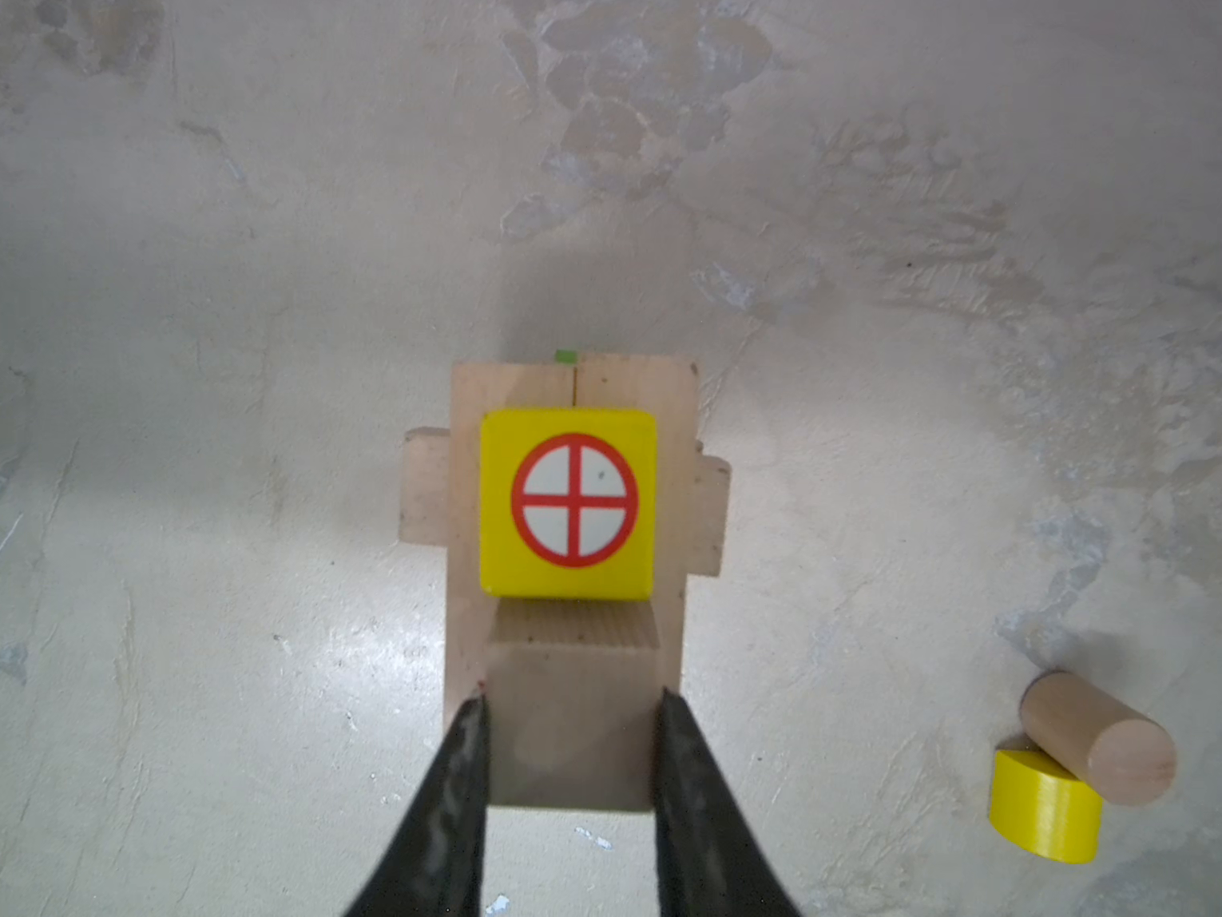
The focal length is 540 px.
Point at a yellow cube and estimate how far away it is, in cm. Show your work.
Pixel: (570, 462)
Opposite edges: (565, 597), (569, 408)
Apparent size = √((569 - 565)² + (597 - 408)²) = 189 px
Actual size ≈ 2.9 cm
Distance from the camera = focal length · actual size / apparent size = 540 · 2.9 / 189 = 8.3 cm
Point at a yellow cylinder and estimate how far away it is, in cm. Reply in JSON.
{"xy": [1044, 808], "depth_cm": 20.0}
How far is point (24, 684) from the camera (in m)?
0.228
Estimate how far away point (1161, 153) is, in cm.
19.4
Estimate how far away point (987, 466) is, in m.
0.204
